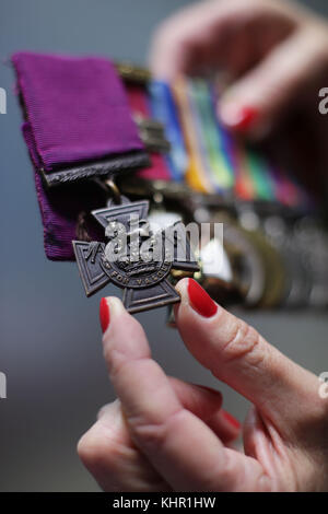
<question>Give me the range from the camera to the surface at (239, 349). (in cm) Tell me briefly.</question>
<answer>The scene depth at the surface at (239, 349) is 21.9 cm.</answer>
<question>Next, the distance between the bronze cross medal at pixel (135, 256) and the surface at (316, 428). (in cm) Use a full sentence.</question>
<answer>From the bronze cross medal at pixel (135, 256) to the surface at (316, 428) it is 8.2 cm.</answer>
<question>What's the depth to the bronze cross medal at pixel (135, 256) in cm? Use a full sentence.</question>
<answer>The z-distance from the camera to the bronze cross medal at pixel (135, 256) is 21.9 cm.</answer>
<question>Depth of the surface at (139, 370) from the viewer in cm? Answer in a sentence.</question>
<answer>The distance between the camera and the surface at (139, 370) comes out to 20.4 cm.</answer>
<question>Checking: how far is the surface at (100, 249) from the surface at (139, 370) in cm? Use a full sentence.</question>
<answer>The segment joining the surface at (100, 249) and the surface at (139, 370) has a length of 4.1 cm.</answer>
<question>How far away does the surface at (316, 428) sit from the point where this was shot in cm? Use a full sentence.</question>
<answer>Measured from the camera, the surface at (316, 428) is 22.7 cm away.</answer>
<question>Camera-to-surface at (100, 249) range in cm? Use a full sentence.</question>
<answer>Seen from the camera, the surface at (100, 249) lies at a depth of 22.0 cm.</answer>
